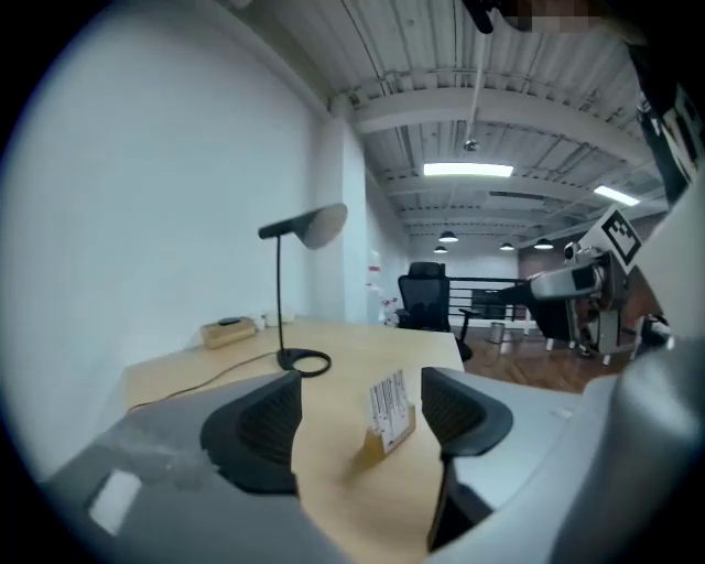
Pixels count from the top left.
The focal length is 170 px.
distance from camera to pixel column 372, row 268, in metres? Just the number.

2.004

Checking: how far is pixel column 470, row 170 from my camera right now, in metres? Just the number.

1.572

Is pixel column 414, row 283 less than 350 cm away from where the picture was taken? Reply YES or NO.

YES

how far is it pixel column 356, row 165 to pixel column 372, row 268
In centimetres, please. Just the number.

114.6

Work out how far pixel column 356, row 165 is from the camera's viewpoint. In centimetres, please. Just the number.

144.4

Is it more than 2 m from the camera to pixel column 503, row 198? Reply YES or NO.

YES

